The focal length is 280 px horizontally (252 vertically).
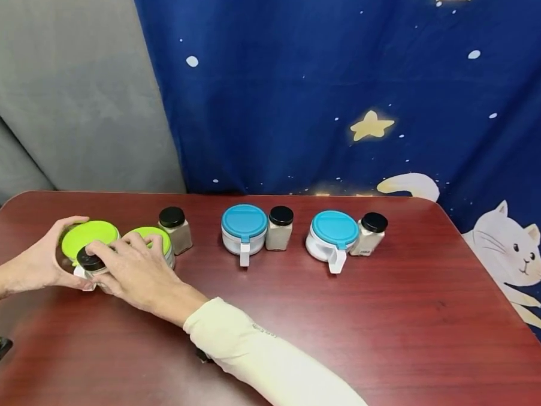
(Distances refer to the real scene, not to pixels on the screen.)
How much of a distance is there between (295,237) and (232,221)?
156 mm

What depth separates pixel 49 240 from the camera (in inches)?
16.07

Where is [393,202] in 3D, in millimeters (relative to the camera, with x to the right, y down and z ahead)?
(296, -2, 702)

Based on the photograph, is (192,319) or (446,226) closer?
(192,319)

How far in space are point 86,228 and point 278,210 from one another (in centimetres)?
32.6

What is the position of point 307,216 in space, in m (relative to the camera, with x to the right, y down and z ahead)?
(0.079, 0.031, 0.624)

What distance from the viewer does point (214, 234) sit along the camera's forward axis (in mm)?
575

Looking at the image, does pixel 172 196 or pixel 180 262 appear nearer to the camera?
pixel 180 262

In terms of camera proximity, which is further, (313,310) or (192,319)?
(313,310)

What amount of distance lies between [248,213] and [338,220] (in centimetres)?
16.7

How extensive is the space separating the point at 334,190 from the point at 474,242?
30.2cm

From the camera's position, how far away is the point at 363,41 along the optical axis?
41.3 centimetres

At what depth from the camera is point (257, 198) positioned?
0.67m

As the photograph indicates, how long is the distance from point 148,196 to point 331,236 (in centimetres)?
42.4

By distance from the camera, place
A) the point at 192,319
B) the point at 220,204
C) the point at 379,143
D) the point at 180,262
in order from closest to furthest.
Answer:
the point at 192,319, the point at 180,262, the point at 379,143, the point at 220,204

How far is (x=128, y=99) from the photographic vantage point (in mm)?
463

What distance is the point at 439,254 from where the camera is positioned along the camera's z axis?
0.60 m

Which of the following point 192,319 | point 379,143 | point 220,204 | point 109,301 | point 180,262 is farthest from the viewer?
point 220,204

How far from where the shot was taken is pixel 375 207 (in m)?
0.69

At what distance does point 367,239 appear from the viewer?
0.53 meters

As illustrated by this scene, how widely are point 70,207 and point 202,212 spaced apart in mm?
292

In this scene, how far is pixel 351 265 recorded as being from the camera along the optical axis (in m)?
0.57

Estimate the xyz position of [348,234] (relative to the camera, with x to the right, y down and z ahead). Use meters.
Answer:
(0.138, 0.062, 0.515)
